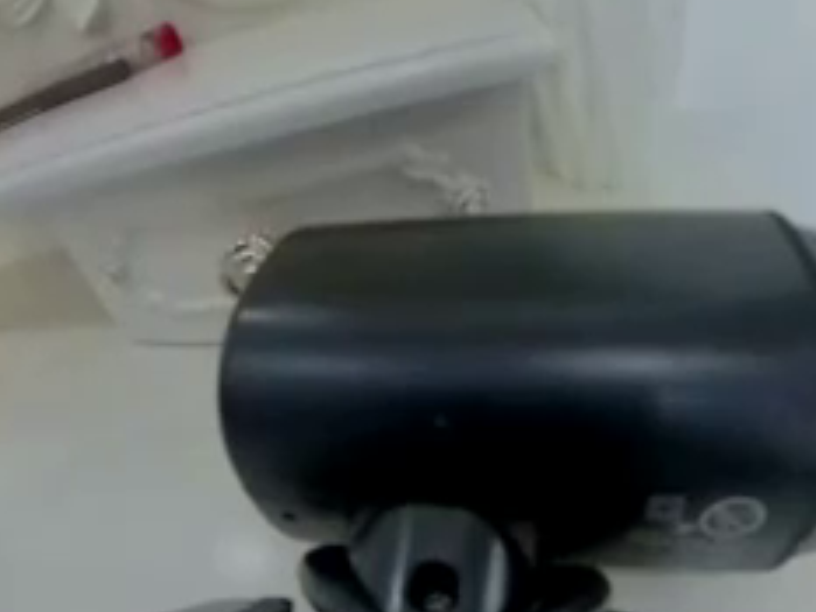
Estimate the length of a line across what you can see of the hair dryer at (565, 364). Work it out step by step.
True size ≈ 6.4 cm
Opposite edges: (565, 215), (565, 557)
Size in pixels = 557 - 215 = 342 px
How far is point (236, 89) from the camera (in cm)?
13.6
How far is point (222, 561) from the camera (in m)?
0.138
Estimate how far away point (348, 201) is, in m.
0.155
